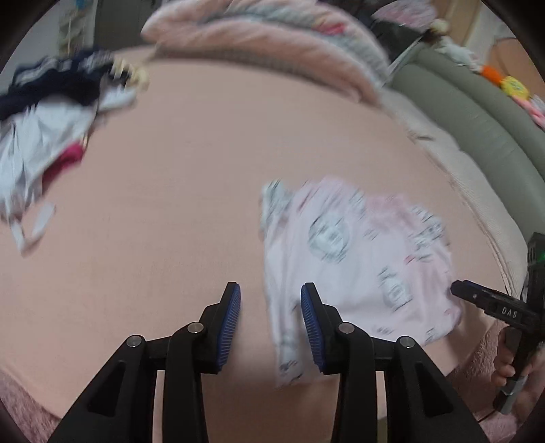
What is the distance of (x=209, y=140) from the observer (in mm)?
253

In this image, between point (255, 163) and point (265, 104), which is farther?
point (265, 104)

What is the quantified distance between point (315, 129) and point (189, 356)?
0.380m

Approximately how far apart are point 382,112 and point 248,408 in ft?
2.928

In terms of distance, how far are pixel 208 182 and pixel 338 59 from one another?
647 mm

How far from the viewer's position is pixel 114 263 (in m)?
0.136

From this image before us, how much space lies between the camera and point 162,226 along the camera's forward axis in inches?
6.67

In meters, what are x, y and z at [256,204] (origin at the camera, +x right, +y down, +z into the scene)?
(-0.016, -0.026, 0.210)

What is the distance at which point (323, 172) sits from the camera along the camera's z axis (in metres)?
0.274

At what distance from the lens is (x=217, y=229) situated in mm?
183

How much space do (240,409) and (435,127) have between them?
1.240 m

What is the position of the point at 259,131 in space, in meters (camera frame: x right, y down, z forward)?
(-0.018, -0.150, 0.294)

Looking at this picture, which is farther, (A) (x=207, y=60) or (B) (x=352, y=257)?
(A) (x=207, y=60)

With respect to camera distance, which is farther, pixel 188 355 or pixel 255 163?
pixel 255 163

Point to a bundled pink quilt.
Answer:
(265, 44)

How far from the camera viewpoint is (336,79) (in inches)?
22.23

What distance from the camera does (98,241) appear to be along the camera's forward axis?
14.1 centimetres

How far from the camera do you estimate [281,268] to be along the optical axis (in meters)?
0.154
